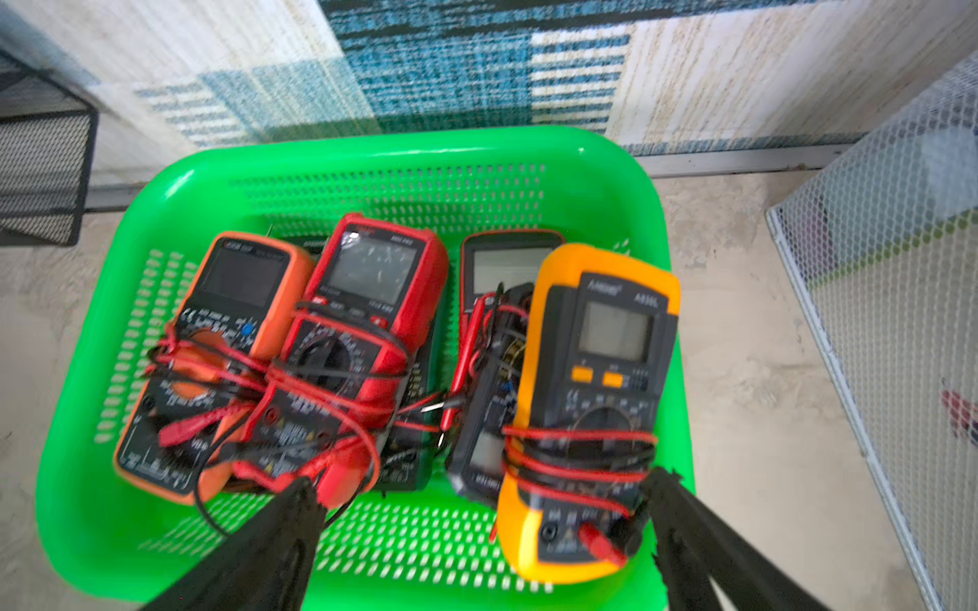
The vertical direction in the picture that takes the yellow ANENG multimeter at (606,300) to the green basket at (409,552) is down.
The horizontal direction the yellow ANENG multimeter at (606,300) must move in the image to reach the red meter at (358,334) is left.
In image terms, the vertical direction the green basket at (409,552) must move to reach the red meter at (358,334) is up.
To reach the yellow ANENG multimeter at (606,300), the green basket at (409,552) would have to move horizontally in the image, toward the right.
